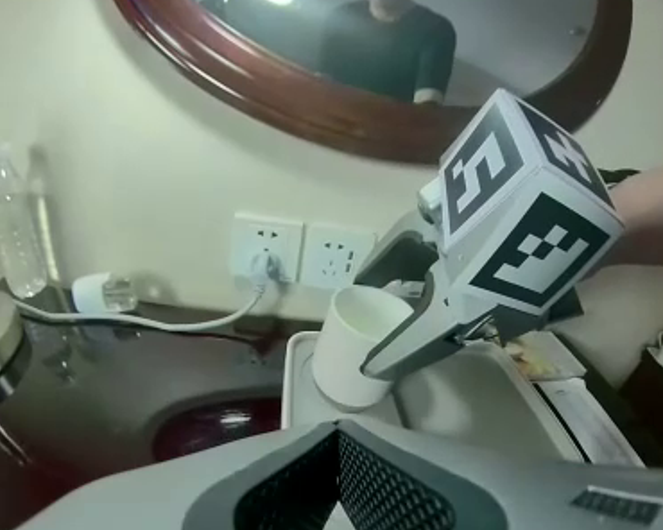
The camera's distance to the tray at (x=300, y=364) comes out to 28.1 cm.
Measured in 3D, the distance from the surface at (x=224, y=65) to the cup at (x=355, y=346) is 30.9 cm.
When the surface at (x=224, y=65) and the cup at (x=355, y=346) are compared by distance to the camera, the closer is the cup at (x=355, y=346).
From the viewpoint of this photo, the surface at (x=241, y=156) is 30.8 cm away.
The photo places the surface at (x=502, y=326) at a depth of 13.7 cm.
